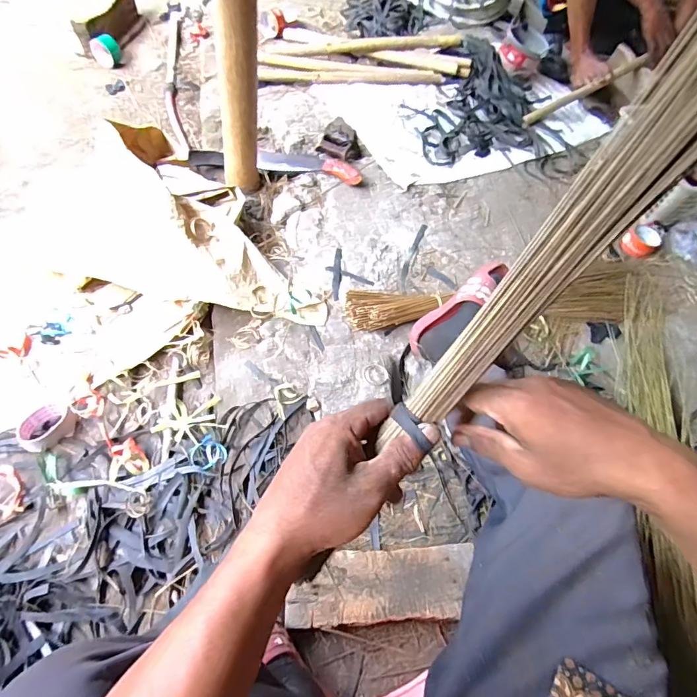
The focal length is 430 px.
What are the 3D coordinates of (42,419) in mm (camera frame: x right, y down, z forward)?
(-594, 138, 838)

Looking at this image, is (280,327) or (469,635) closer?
(469,635)

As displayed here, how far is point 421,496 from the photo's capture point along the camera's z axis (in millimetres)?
788

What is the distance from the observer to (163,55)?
4.519ft

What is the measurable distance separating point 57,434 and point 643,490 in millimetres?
941

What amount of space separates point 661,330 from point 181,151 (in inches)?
52.37

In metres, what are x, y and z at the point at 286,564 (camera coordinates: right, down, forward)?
(-0.039, 0.135, 0.271)

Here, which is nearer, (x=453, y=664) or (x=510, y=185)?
(x=453, y=664)

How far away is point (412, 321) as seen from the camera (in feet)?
3.036

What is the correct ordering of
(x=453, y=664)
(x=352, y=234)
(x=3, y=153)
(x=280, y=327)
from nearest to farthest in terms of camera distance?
(x=453, y=664) < (x=280, y=327) < (x=352, y=234) < (x=3, y=153)

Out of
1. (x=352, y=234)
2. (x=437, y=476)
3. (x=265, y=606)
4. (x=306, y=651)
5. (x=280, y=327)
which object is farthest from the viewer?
(x=352, y=234)

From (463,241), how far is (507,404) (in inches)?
33.31

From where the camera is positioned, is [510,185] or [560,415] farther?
[510,185]

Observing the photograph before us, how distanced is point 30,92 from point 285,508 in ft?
5.269

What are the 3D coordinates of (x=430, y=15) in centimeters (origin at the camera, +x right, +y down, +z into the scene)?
(28.5, -115.3, 149.4)

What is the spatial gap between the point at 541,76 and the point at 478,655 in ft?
5.447

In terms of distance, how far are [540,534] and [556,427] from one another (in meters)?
0.314

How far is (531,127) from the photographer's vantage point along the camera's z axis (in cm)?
131.2

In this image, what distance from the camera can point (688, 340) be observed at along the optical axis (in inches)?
40.71

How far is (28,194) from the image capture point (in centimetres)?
110.0

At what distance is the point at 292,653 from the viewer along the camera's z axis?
0.598 m

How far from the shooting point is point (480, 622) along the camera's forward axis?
0.483 meters

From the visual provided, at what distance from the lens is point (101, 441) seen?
2.790 feet
